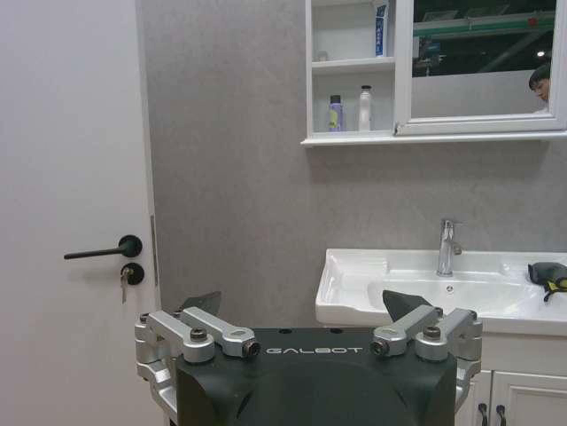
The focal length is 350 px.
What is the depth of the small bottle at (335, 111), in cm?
109.0
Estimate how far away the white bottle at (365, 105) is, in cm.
105.8
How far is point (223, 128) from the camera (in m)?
1.205
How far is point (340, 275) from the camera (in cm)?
111.2
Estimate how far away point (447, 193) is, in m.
1.114
